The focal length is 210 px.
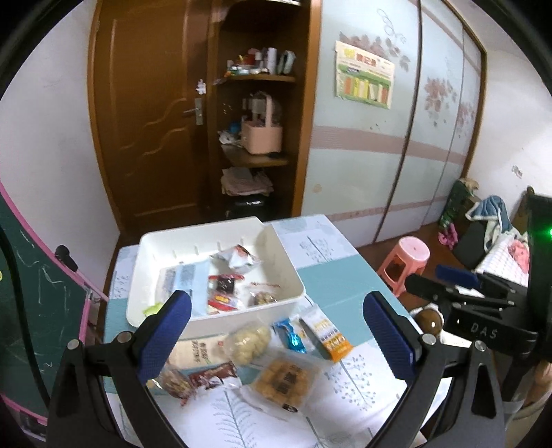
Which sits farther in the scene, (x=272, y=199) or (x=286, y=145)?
(x=272, y=199)

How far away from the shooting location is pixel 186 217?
5.318 ft

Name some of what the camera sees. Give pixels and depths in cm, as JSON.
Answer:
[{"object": "orange-and-white packet", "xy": [328, 334], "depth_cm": 34.5}, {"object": "blue candy", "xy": [292, 336], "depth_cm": 33.8}, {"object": "square biscuit pack", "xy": [284, 379], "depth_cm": 26.2}, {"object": "pale puff bag", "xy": [247, 340], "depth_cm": 29.9}, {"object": "white bin", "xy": [139, 287], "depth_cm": 34.5}, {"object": "dark red bar", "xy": [212, 377], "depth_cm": 27.3}]

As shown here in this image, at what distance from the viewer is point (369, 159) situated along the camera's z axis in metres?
1.079

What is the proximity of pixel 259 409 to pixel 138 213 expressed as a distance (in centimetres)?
165.1

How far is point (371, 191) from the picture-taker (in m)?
1.246

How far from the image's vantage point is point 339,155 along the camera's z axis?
1007 mm

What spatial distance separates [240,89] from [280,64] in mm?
473

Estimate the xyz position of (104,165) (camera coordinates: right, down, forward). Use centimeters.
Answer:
(-121.5, -48.3, 109.2)

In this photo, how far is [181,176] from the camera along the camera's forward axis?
1406 millimetres

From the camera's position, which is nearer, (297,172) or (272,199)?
(297,172)

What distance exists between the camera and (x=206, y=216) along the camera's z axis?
1684mm

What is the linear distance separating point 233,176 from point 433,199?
1.856 metres

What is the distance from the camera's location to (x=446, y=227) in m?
1.764

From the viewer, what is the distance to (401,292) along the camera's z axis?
118.6cm

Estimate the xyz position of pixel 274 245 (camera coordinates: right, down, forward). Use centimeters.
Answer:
(0.0, 2.6, 47.2)

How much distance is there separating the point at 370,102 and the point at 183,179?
132.7 cm

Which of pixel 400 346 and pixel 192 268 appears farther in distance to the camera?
pixel 192 268
